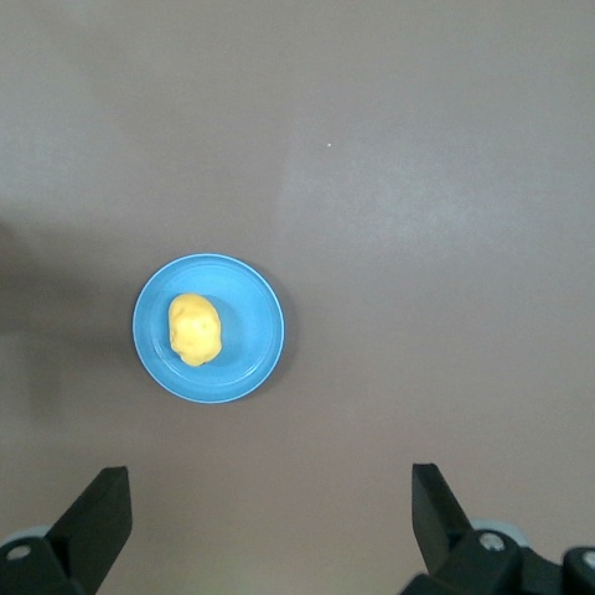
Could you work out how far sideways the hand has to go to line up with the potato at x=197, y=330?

Should be 11 cm left.

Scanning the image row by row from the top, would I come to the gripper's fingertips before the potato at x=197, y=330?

Nope.

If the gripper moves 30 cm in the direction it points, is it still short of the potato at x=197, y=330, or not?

Yep

